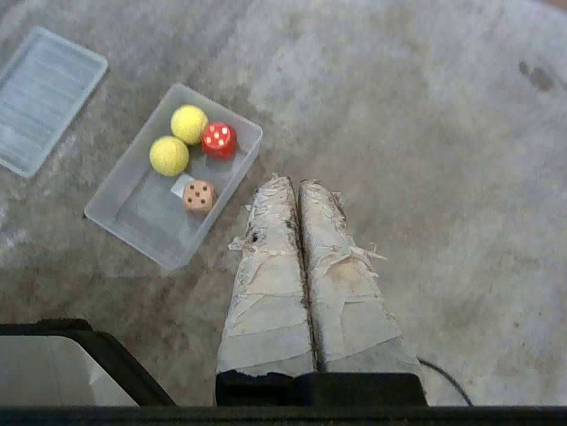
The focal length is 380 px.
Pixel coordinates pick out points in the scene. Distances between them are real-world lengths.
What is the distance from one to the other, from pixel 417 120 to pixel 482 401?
47.6 cm

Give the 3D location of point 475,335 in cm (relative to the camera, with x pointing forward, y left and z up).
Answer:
(62.6, -30.7, -19.6)

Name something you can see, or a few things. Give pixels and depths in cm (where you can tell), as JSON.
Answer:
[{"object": "red die", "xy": [220, 139], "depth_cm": 63.1}, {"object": "ribbed translucent lid", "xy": [32, 100], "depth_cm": 70.8}, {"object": "clear box", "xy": [131, 216]}, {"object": "tan die", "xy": [199, 196], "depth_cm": 61.0}]

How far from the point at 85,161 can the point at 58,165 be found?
0.05 metres

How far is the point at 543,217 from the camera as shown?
26.48 inches

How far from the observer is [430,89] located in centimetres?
72.0

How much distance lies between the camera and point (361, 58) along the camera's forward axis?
2.404ft

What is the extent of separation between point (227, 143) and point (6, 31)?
1.814 ft

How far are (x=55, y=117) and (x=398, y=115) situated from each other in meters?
0.64

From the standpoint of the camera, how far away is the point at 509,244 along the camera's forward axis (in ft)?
2.17

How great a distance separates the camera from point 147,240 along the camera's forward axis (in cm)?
64.6

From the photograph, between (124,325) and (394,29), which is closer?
(124,325)

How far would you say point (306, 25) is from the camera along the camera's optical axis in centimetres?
74.9

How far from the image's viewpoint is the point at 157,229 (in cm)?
65.1

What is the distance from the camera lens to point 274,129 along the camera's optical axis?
2.285 ft

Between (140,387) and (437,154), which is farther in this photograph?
(437,154)

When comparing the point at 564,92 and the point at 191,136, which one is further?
the point at 564,92

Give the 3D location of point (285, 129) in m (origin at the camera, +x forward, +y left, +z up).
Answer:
(0.697, -0.001, 0.151)
